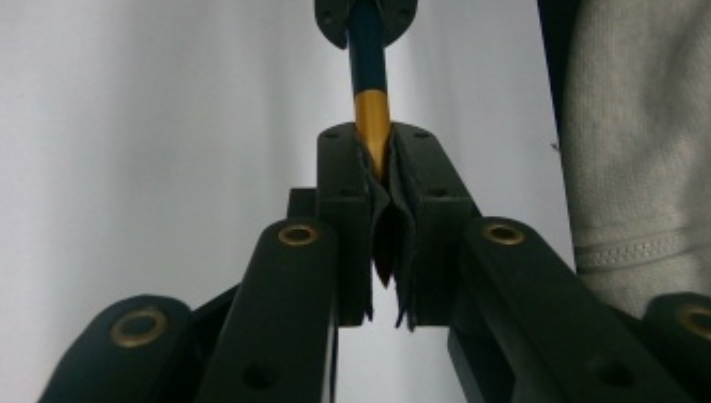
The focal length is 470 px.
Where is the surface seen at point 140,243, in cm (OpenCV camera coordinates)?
(-8.2, 1.6, 17.5)

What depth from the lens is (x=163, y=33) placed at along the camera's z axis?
0.599 ft

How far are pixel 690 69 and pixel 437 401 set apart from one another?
177 millimetres

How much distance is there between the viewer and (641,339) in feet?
0.208

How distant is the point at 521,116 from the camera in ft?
0.624

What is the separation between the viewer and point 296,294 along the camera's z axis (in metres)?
0.063

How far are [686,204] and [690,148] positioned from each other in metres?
0.025

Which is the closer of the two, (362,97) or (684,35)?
(362,97)

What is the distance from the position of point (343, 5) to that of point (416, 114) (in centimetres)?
9.3

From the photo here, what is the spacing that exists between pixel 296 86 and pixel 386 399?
0.125m

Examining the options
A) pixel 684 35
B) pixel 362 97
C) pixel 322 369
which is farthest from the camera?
pixel 684 35

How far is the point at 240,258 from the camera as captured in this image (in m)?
0.177

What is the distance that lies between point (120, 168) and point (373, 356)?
121 millimetres

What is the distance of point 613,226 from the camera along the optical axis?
0.705ft

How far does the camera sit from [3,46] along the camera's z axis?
6.99 inches

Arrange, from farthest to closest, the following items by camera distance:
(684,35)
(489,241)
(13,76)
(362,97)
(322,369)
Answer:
(684,35)
(13,76)
(362,97)
(489,241)
(322,369)

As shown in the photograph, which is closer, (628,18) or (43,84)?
(43,84)

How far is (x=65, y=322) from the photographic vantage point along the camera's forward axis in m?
0.171

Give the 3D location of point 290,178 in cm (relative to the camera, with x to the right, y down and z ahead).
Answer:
(-2.6, -0.9, 18.1)

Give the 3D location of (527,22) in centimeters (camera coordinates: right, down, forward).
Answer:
(7.2, -7.5, 19.4)

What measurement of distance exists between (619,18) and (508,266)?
0.716 feet

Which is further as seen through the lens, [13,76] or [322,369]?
[13,76]

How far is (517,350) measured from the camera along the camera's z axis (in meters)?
0.060
